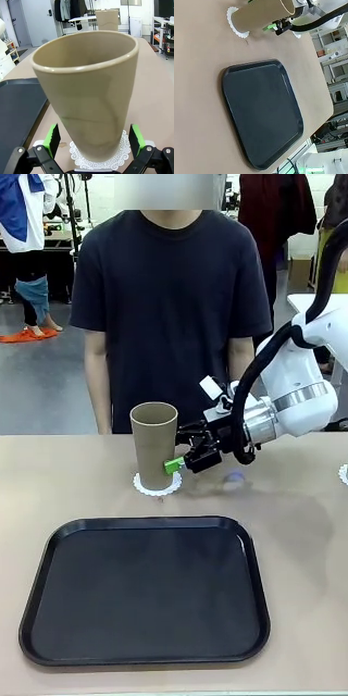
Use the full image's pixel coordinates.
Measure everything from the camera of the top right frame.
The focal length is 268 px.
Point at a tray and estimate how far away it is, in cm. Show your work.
Pixel: (262, 112)
Endpoints: (247, 64), (279, 156)
Span in the image = √((279 - 247)² + (156 - 64)²) = 97 px
Real span ≈ 26.7 cm
Depth = focal length × real span / span in the image = 268 × 26.7 / 97 = 73.8 cm
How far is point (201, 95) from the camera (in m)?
0.542
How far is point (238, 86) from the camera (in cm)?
65.5
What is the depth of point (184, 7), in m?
0.544
